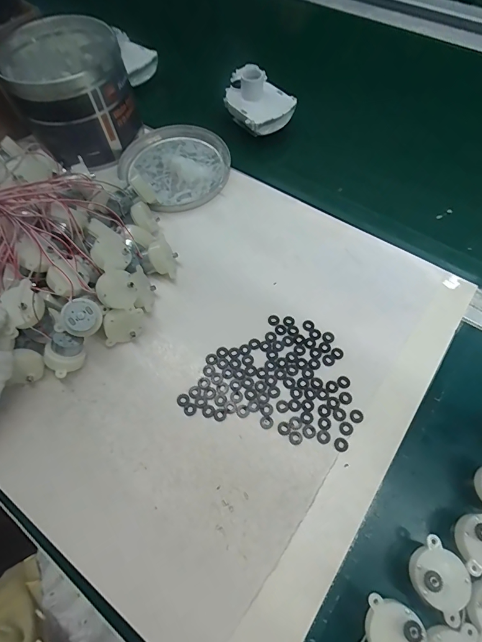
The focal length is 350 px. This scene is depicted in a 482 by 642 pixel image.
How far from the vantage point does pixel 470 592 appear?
21.0cm

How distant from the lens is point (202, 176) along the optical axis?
41.0cm

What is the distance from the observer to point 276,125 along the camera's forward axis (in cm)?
43.2

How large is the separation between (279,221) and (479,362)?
231 mm

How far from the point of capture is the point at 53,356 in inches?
11.32

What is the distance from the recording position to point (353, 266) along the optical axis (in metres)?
0.352

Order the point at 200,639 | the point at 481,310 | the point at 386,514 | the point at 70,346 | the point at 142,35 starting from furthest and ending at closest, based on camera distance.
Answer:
the point at 142,35 > the point at 481,310 > the point at 70,346 > the point at 386,514 > the point at 200,639

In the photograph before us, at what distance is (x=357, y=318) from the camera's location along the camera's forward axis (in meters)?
0.323

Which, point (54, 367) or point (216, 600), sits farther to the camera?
point (54, 367)

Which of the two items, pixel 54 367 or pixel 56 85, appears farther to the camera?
pixel 56 85

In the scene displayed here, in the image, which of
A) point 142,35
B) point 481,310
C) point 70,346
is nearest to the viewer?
point 70,346

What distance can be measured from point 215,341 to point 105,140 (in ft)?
0.922

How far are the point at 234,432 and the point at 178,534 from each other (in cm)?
8.1

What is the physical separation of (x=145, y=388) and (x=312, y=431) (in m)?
0.145

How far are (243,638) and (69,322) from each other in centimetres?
25.2

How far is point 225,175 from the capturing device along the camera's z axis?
1.343 ft

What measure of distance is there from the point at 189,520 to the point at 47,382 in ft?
0.557

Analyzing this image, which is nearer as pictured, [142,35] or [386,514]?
[386,514]

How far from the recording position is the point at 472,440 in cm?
27.3

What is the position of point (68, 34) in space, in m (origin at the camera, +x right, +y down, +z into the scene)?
(-0.199, -0.330, 0.399)

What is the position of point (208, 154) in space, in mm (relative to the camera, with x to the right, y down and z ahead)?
(-41, -208, 433)

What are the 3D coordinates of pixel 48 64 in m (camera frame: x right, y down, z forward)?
(-0.244, -0.325, 0.439)

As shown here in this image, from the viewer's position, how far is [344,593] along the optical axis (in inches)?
9.16
